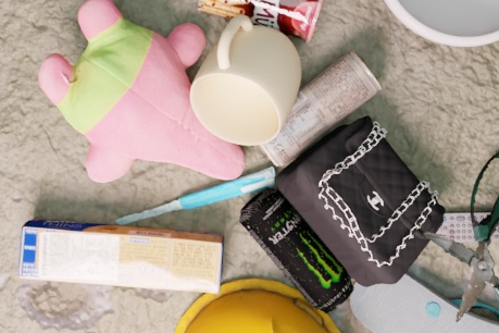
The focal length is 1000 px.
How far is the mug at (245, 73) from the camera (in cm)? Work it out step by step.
Endpoints: (275, 28), (220, 138)
Actual span ≈ 12.2 cm
Apparent span = √((275 - 220)² + (138 - 28)²) = 123 px
Depth = focal length × actual span / apparent span = 1000 × 12.2 / 123 = 99.2 cm
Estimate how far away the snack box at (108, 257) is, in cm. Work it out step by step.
Endpoints: (21, 249), (222, 264)
Actual span ≈ 20.8 cm
Apparent span = √((222 - 21)² + (264 - 249)²) = 202 px
Depth = focal length × actual span / apparent span = 1000 × 20.8 / 202 = 103.0 cm
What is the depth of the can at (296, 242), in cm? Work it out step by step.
Endpoints: (251, 197), (342, 303)
Actual span ≈ 14.4 cm
Apparent span = √((342 - 251)² + (303 - 197)²) = 140 px
Depth = focal length × actual span / apparent span = 1000 × 14.4 / 140 = 102.9 cm
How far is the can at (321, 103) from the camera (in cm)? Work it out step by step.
Endpoints: (262, 151), (368, 67)
Actual span ≈ 14.0 cm
Apparent span = √((368 - 262)² + (151 - 67)²) = 135 px
Depth = focal length × actual span / apparent span = 1000 × 14.0 / 135 = 103.7 cm
